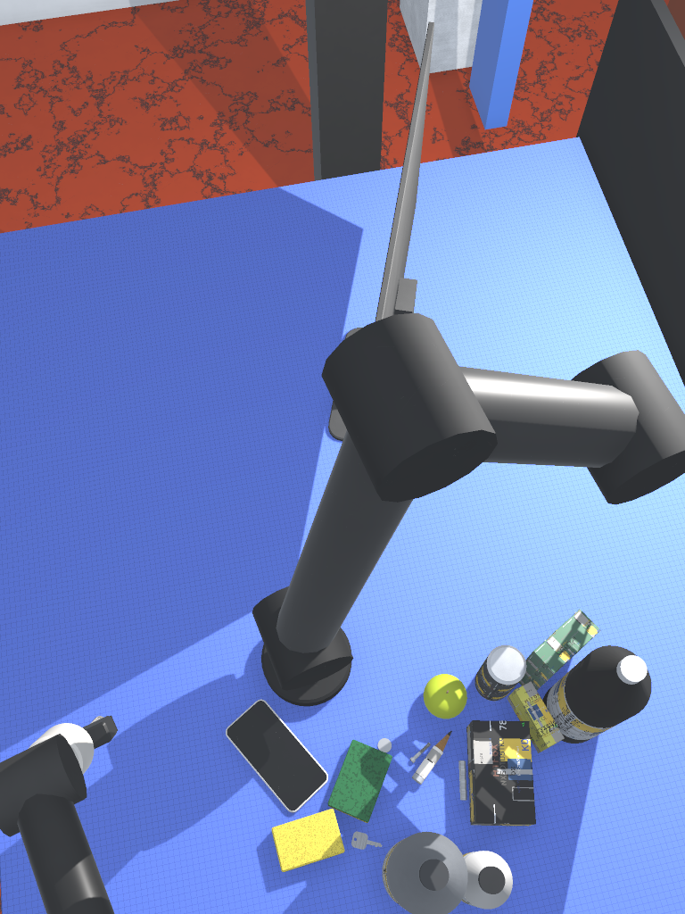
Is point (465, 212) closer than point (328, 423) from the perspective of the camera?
No

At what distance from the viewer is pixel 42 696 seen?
1308 mm

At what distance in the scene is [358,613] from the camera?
1.357 metres

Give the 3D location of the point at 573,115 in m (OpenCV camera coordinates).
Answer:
(0.739, -1.093, 2.860)

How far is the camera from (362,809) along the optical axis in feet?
3.999

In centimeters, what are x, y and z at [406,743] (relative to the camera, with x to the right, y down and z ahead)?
(9.1, 41.0, 127.7)

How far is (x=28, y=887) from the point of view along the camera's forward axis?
1203mm

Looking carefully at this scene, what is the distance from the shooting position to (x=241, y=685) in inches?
51.72

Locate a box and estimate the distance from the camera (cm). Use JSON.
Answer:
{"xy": [535, 716], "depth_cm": 122.4}

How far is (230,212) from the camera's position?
5.512 feet

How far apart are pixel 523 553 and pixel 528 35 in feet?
7.488

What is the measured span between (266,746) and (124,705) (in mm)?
218

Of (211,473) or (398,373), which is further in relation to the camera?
(211,473)

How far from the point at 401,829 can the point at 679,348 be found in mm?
896

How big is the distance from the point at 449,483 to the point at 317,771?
0.695 metres

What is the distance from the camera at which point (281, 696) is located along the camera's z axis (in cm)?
128.3

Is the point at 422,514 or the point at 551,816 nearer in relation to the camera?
the point at 551,816

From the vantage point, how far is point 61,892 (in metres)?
0.835
